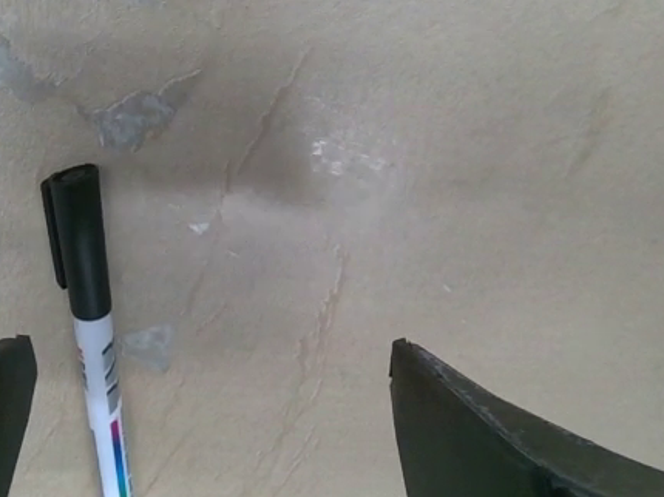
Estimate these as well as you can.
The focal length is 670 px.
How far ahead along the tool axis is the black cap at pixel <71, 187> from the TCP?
3.4 cm.
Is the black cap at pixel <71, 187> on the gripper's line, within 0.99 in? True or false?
False.
